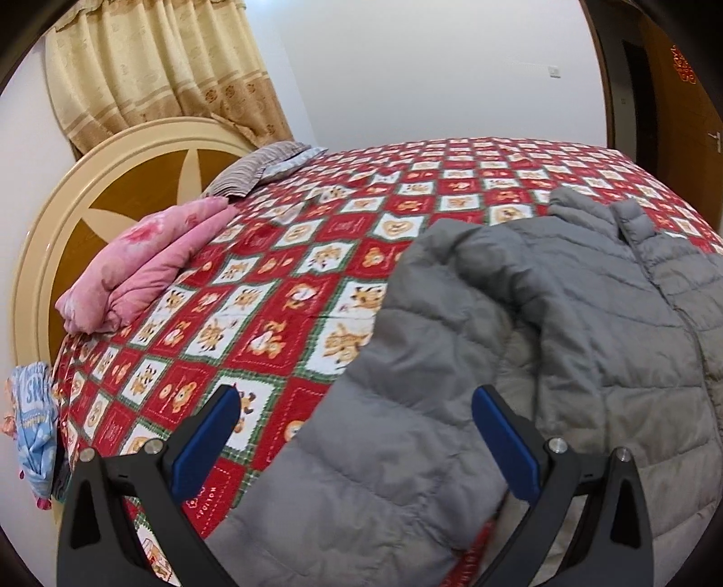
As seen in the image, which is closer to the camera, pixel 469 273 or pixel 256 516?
pixel 256 516

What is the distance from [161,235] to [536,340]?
0.73m

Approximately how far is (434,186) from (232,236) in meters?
0.50

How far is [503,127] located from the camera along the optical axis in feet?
4.93

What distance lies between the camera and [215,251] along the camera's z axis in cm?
59.6

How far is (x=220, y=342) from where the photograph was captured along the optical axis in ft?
1.04

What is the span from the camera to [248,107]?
1.26 m

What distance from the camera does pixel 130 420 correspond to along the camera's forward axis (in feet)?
0.80

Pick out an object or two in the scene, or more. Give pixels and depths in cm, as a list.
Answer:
- pink folded quilt (147, 269): 49.1 cm
- red-checked bedspread (279, 279): 40.6 cm
- grey quilted puffer jacket (565, 343): 14.2 cm

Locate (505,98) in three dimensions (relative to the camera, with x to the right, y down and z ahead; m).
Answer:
(1.106, -1.518, 1.340)

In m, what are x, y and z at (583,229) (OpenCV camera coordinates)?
(0.299, -0.102, 0.256)

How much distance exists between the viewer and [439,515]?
12.2 centimetres

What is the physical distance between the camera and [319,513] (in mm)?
136

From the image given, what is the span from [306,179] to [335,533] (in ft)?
3.33

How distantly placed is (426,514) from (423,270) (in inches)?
7.29

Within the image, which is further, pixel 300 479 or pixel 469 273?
pixel 469 273

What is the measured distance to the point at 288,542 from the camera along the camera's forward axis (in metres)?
0.12
